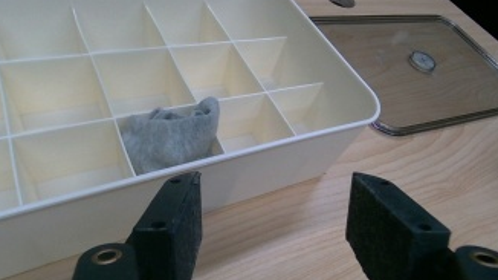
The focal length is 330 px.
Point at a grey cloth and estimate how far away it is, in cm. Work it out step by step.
Pixel: (168, 138)
Endpoints: (126, 147), (218, 124)
Size in the image = sqrt((218 - 126)**2 + (147 - 124)**2) = 95 px
Actual size ~ 5.8 cm
Distance = focal length * actual size / size in the image = 330 * 5.8 / 95 = 20.1 cm
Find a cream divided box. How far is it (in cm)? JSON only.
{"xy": [45, 66], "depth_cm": 22.5}
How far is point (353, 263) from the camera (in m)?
0.249
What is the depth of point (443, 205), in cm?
30.5
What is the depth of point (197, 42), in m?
0.340
